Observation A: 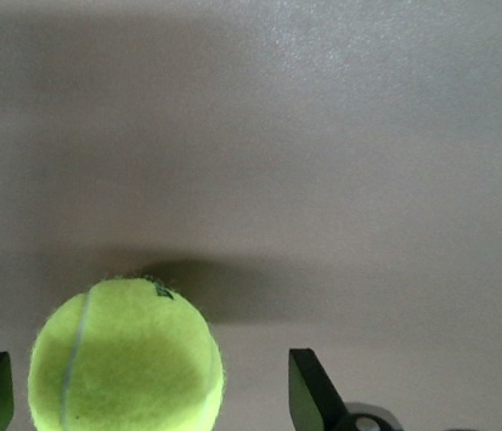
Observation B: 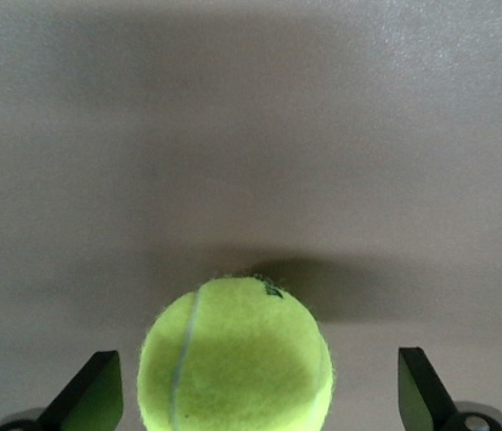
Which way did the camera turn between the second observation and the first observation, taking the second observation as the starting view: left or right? right
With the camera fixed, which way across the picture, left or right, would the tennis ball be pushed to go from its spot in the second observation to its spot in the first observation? left
